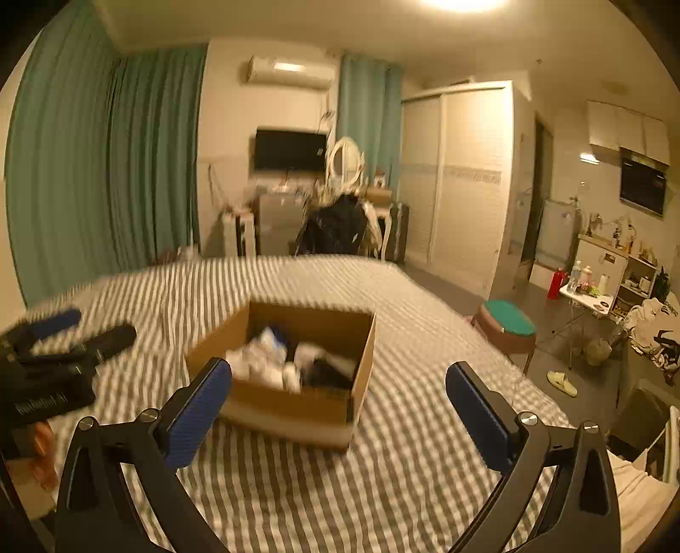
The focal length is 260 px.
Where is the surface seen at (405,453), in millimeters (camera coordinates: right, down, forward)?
(85, 218, 284)

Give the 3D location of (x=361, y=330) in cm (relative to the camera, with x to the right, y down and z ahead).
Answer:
(3.5, 7.1, 41.6)

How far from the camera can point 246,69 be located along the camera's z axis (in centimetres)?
180.7

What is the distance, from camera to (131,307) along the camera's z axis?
0.461 meters

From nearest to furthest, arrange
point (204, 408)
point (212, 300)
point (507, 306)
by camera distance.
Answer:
1. point (204, 408)
2. point (212, 300)
3. point (507, 306)

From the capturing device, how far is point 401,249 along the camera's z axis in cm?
298.4

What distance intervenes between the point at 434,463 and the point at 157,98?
2.980 metres

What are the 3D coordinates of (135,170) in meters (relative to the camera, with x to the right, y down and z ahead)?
(-1.897, -1.065, 1.705)

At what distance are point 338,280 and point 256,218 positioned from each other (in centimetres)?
164.6

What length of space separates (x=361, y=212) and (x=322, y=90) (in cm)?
175.2

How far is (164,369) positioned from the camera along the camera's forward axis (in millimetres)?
347

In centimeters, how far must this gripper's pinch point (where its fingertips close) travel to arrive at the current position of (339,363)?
28.9

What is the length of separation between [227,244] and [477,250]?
7.402 ft

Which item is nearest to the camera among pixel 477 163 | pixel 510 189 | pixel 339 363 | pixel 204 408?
pixel 204 408

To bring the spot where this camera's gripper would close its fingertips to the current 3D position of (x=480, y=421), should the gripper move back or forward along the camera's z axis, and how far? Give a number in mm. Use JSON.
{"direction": "back", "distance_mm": 54}

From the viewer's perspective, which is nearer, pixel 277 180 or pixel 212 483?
pixel 212 483

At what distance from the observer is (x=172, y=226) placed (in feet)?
7.143

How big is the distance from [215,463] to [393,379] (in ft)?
0.973

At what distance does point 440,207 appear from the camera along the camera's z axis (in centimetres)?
255.6

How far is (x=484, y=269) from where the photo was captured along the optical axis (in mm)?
2213

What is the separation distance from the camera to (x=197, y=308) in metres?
0.558

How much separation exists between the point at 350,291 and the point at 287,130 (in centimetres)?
221.0

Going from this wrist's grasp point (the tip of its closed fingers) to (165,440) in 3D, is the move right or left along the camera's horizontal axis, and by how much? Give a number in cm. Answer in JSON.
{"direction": "left", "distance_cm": 5.3}

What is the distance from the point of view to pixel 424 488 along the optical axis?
0.811 ft

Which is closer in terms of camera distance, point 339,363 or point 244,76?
point 339,363

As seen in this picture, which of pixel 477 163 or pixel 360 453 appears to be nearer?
pixel 360 453

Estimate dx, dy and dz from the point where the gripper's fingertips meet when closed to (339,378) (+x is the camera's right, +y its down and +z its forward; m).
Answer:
(-0.002, 0.092, 0.220)
